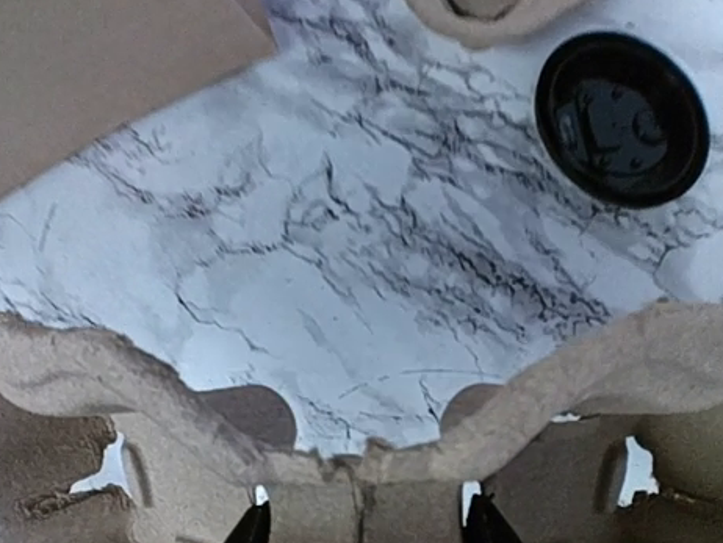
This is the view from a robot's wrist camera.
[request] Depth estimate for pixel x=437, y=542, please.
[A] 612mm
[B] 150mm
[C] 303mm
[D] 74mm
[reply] [D] 74mm
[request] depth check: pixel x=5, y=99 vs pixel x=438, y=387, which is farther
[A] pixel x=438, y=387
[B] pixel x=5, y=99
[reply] [A] pixel x=438, y=387
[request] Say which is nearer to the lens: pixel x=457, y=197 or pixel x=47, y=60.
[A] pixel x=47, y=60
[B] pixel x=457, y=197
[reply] [A] pixel x=47, y=60
